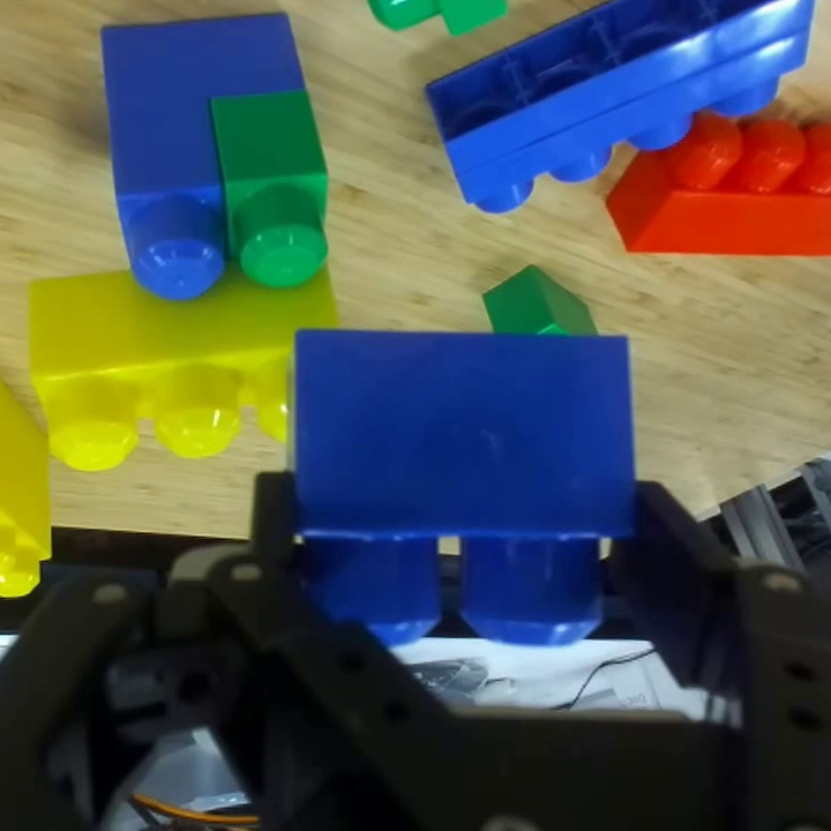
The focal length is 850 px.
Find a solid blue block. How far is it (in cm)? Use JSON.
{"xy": [458, 428], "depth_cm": 15.4}
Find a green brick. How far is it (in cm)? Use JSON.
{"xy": [274, 169], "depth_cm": 24.7}
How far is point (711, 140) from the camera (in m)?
0.347
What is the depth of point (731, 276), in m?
0.473
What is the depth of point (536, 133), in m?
0.309
